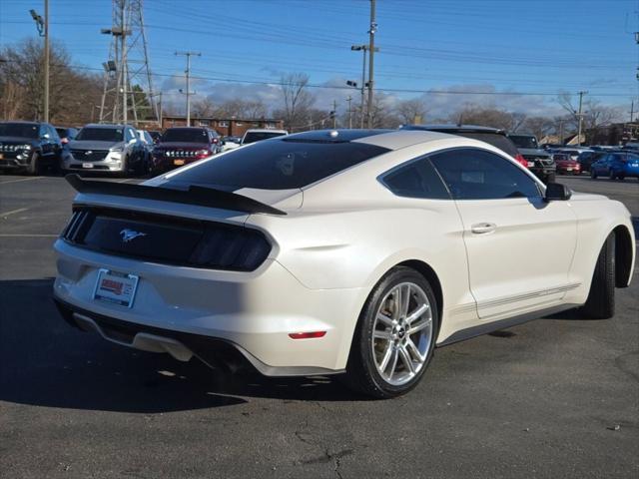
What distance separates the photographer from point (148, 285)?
381 cm

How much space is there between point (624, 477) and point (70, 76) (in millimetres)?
75627

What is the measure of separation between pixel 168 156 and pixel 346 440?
19380mm

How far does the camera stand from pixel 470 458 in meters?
3.57

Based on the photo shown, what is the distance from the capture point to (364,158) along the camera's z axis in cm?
462

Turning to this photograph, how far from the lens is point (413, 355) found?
4418 millimetres

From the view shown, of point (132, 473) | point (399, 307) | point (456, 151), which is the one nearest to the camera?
point (132, 473)

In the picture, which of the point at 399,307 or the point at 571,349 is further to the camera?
the point at 571,349

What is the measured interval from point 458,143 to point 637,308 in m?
3.08

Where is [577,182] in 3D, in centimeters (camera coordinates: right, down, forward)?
(1311, -292, 3678)

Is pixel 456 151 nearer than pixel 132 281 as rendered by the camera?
No

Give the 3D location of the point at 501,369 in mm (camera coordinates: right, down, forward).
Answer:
(1256, 898, 4992)

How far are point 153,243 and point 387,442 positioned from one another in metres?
1.63

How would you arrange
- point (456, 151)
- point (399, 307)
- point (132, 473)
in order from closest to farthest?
point (132, 473), point (399, 307), point (456, 151)

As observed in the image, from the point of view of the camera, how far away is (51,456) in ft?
11.3

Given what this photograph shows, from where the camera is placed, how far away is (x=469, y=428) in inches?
155

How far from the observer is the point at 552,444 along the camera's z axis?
12.4 ft

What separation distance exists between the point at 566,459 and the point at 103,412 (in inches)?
97.0

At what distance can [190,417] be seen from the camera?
157 inches

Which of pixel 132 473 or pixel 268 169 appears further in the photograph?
pixel 268 169

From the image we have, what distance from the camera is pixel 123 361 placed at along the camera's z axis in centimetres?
491

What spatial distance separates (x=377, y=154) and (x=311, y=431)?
5.99ft

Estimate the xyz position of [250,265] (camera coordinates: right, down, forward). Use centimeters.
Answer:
(-35, 13, 363)
